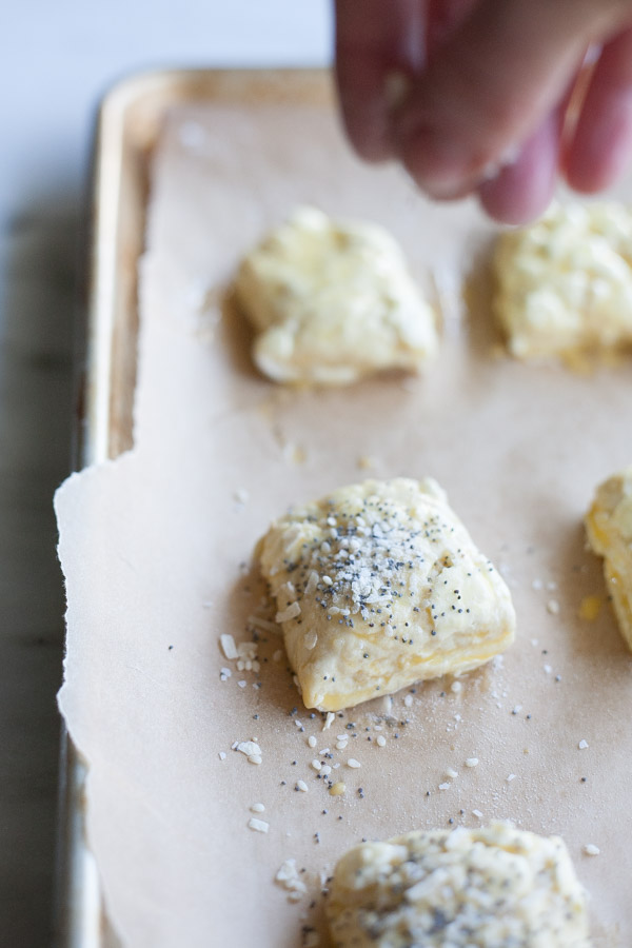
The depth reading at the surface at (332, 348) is 386 millimetres.
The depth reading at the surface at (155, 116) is 439 millimetres.
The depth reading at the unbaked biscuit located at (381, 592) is 322 millimetres.
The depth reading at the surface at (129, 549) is 337 millimetres.
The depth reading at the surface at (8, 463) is 377 millimetres.
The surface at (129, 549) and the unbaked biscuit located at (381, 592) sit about 61 millimetres from each other.
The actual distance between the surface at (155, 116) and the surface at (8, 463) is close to 128 millimetres.
